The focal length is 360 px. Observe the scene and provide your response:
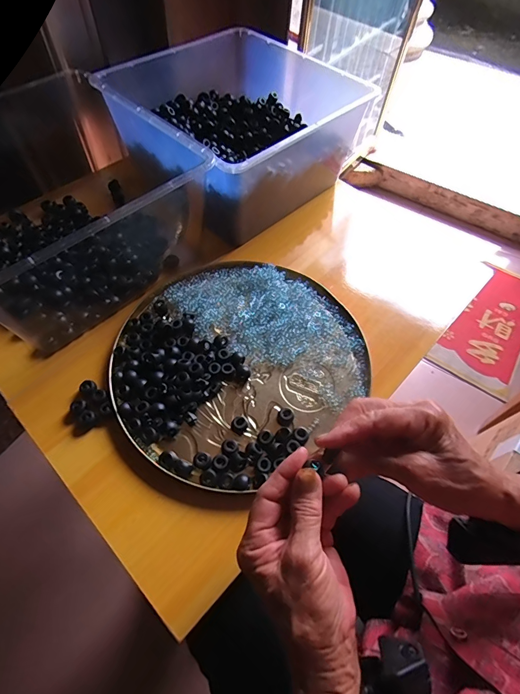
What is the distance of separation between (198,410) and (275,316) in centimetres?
15.0

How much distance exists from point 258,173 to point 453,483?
15.66 inches

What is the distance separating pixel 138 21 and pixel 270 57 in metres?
0.21

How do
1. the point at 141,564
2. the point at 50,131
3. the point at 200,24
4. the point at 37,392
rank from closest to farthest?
the point at 141,564, the point at 37,392, the point at 200,24, the point at 50,131

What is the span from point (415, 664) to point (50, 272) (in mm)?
537

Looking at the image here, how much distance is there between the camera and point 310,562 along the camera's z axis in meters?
0.24

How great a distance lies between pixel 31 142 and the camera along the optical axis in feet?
2.43

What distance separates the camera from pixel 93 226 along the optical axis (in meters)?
0.34

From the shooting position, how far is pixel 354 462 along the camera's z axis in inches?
11.07

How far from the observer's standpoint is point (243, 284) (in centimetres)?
48.6

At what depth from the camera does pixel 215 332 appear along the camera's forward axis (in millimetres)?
456

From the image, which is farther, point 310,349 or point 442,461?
point 310,349

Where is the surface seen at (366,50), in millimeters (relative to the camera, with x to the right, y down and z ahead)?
(286, -796, 978)

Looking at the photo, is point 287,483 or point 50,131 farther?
point 50,131

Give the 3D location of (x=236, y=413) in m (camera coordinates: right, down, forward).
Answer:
(-0.026, 0.074, 0.404)

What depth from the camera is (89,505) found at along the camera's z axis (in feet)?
1.15

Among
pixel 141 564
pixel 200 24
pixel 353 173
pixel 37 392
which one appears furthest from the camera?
pixel 353 173

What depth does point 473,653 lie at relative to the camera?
282mm

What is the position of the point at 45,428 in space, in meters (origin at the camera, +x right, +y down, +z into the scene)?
(-0.226, 0.086, 0.384)

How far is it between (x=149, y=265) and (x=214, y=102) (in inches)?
13.00

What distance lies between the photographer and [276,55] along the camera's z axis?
23.96 inches

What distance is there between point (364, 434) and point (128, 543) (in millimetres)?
237

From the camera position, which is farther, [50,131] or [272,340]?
[50,131]
